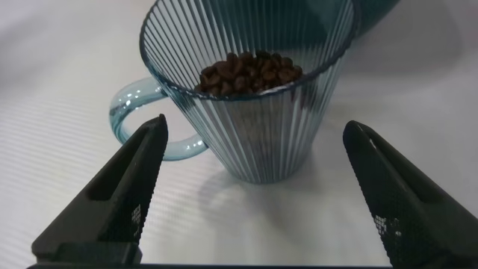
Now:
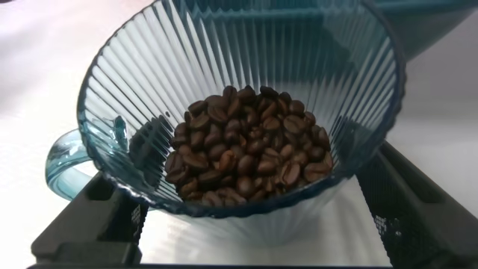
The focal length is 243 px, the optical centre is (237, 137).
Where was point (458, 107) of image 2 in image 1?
[422, 69]
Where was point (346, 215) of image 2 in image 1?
[330, 156]
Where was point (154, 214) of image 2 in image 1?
[173, 165]
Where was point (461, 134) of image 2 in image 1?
[423, 90]
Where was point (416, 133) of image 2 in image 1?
[388, 91]
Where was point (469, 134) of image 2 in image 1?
[430, 90]
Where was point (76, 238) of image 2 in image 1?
on the gripper
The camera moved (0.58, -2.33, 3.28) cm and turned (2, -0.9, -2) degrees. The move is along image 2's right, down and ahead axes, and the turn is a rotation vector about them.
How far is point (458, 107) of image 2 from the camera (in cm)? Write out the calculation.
Same point in image 1: (422, 69)
Lens distortion: small
Without the rotation = (422, 69) rotated by (-2, 0.9, 2) degrees = (429, 84)
Parallax in x = 429 − 458 = -29 px
Pixels from centre = 429 − 237 = 192 px
Depth = (focal length × move right − pixels from centre × move ahead) ÷ parallax = (243 × 0.58 − 192 × 3.28) ÷ (-29) = (140.94 − 629.76) ÷ (-29) = -488.82 ÷ (-29) = 16.9 cm
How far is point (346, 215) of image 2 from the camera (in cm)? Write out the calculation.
Same point in image 1: (330, 156)
Lens distortion: small
Without the rotation = (330, 156) rotated by (-2, 0.9, 2) degrees = (334, 168)
Parallax in y = 168 − 215 = -47 px
Pixels from centre = 168 − 137 = 31 px
Depth = (focal length × move down − pixels from centre × move ahead) ÷ parallax = (243 × (-2.33) − 31 × 3.28) ÷ (-47) = (-566.19 − 101.68) ÷ (-47) = -667.87 ÷ (-47) = 14.2 cm
